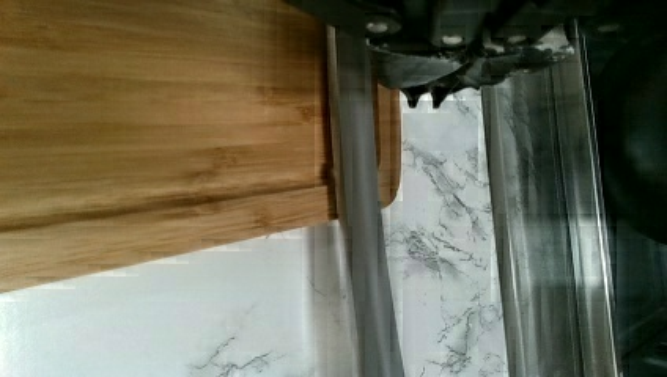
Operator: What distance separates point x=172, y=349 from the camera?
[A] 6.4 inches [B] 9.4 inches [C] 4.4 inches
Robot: A
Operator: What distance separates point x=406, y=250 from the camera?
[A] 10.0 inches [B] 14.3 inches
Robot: A
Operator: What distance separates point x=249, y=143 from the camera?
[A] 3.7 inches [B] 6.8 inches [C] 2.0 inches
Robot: B
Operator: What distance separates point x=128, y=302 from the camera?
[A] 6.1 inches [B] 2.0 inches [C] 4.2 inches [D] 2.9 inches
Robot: A
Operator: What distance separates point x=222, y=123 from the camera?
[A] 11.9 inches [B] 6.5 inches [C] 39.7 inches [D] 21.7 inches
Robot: B
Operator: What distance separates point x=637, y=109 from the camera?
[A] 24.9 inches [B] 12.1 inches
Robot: B
